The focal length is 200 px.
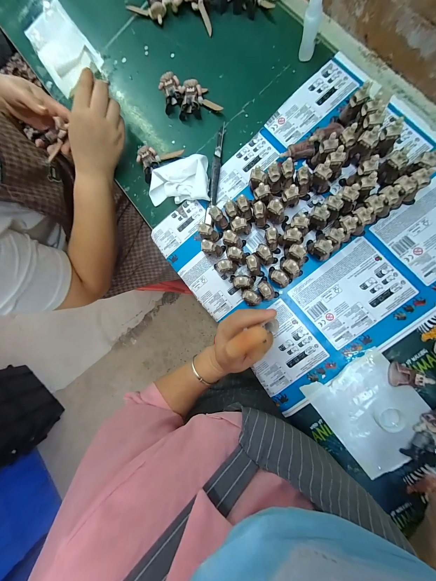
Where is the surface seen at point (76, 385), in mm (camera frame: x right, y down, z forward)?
(-848, 569, 1225)

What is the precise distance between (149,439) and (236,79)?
1.800ft

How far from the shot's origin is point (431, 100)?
0.290m

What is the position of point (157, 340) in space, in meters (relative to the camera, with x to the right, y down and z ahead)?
(-0.327, 0.270, 1.114)

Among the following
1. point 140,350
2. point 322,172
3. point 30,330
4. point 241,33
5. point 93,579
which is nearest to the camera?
point 93,579

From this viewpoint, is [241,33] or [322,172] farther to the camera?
[241,33]

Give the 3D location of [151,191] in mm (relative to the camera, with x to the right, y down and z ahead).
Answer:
(-118, -176, 365)

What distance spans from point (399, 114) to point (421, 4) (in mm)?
104

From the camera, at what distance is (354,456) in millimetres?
286

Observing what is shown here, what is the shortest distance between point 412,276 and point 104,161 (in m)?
0.504

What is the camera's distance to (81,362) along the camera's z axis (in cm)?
123.3

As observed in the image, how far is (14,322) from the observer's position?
4.176ft

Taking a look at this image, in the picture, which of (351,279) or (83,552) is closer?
(83,552)

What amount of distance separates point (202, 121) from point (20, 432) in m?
1.521

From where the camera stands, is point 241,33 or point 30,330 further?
point 30,330

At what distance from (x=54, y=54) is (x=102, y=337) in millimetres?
1133

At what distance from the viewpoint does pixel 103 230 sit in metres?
0.394

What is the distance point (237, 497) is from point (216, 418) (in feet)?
0.236

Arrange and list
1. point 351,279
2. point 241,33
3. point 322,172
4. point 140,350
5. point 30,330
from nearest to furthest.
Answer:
point 322,172 < point 351,279 < point 241,33 < point 140,350 < point 30,330

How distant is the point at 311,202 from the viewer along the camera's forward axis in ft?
1.038

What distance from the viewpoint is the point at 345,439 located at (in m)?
0.289

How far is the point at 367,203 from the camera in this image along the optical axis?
26.2 cm

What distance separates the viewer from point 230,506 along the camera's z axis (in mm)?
166
